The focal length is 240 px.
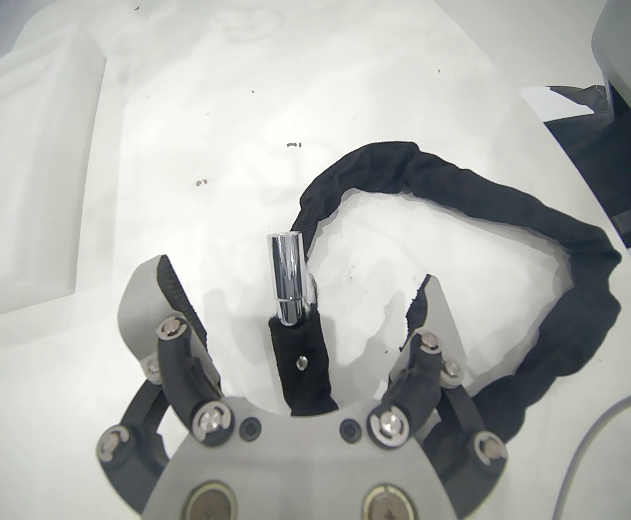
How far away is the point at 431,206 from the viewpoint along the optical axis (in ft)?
0.533

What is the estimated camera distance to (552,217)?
134mm

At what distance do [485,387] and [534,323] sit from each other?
54 mm

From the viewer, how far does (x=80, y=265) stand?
0.574 feet

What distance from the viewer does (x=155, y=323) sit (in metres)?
0.086

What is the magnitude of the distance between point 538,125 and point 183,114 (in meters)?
0.309

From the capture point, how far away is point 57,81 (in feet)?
0.621

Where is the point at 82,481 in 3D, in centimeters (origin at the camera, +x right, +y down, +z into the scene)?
(-13.6, 13.4, 12.7)

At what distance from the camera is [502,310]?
0.451 ft

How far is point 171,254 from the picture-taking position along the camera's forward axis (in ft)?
0.555

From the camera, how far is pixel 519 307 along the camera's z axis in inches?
5.39

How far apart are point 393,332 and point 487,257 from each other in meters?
0.080

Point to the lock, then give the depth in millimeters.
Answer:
(289, 275), 117 millimeters

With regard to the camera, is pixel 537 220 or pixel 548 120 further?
pixel 548 120

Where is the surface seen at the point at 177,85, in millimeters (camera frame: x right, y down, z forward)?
(-126, -182, 229)

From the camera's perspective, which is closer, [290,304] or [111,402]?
[290,304]

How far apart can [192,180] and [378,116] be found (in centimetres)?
16.2

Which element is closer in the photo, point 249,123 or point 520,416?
point 520,416
